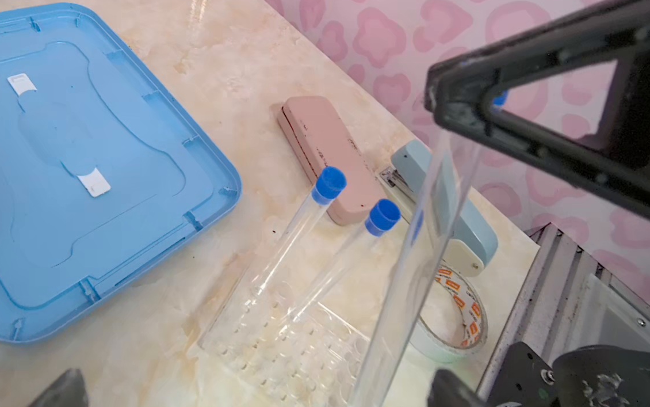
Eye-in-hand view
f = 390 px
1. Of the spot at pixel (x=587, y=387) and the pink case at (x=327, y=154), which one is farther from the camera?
The pink case at (x=327, y=154)
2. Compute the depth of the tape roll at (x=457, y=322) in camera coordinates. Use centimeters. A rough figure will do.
44 centimetres
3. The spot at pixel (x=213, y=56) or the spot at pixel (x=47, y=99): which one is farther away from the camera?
The spot at pixel (x=213, y=56)
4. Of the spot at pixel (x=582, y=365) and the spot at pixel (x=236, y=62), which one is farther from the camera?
The spot at pixel (x=236, y=62)
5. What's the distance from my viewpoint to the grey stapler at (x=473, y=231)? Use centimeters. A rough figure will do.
45 centimetres
